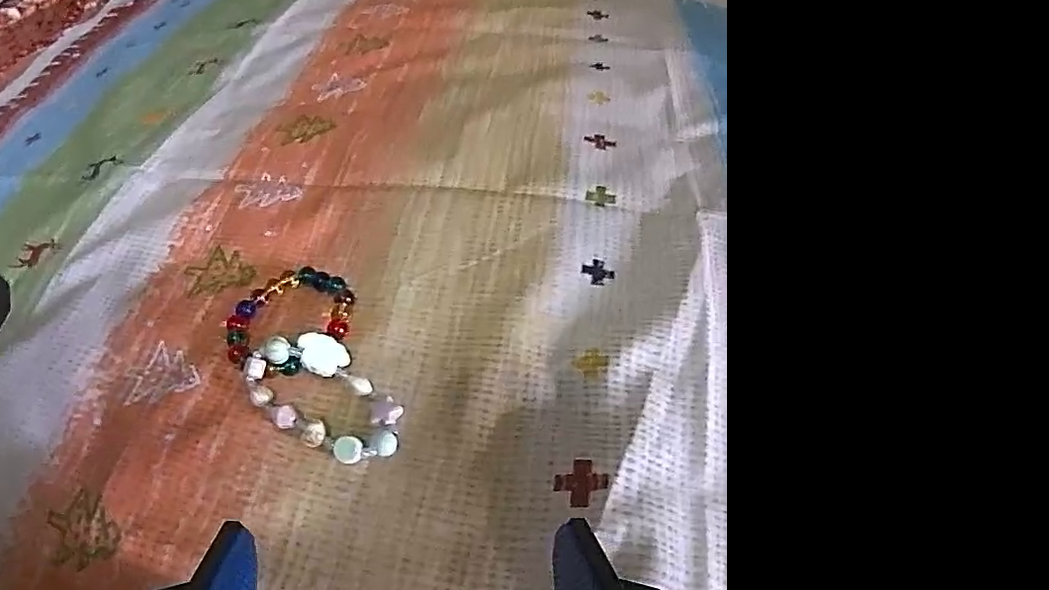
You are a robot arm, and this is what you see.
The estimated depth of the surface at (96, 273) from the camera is 33 centimeters.
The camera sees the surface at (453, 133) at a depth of 37 centimeters.
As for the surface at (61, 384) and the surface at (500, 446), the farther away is the surface at (61, 384).
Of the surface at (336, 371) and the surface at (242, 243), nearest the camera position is the surface at (336, 371).
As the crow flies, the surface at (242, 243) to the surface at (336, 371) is 11 centimeters.
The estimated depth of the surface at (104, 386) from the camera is 27 centimeters.
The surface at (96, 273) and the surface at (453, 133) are 23 centimeters apart.
